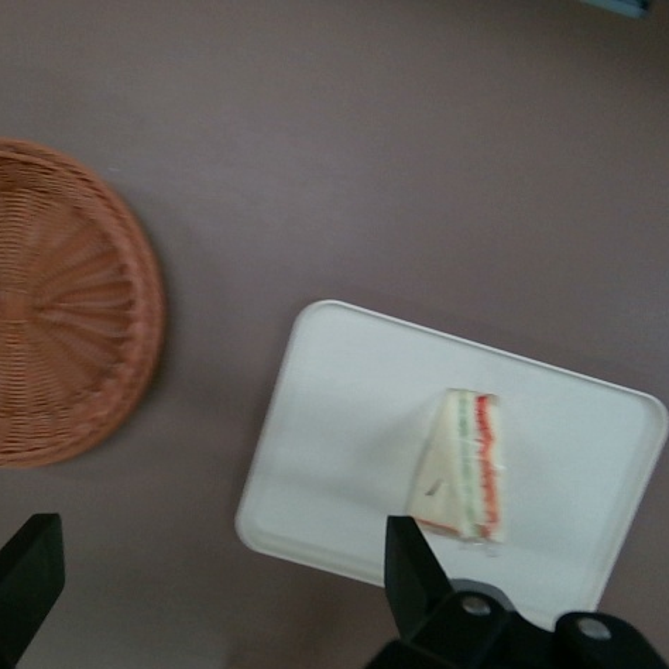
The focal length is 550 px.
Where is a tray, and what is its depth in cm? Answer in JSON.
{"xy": [350, 424], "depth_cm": 54.1}
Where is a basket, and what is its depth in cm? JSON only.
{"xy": [4, 297], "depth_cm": 52.2}
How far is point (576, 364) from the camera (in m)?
0.53
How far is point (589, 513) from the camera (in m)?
0.55
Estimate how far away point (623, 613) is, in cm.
56.0
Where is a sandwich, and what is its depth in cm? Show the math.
Position in the image: (466, 466)
Edge pixels: (453, 537), (456, 390)
Apparent size = √((456 - 453)² + (537 - 390)²) = 147 px
Real size ≈ 15.2 cm
Distance from the camera = focal length · real size / apparent size = 550 · 15.2 / 147 = 56.9 cm
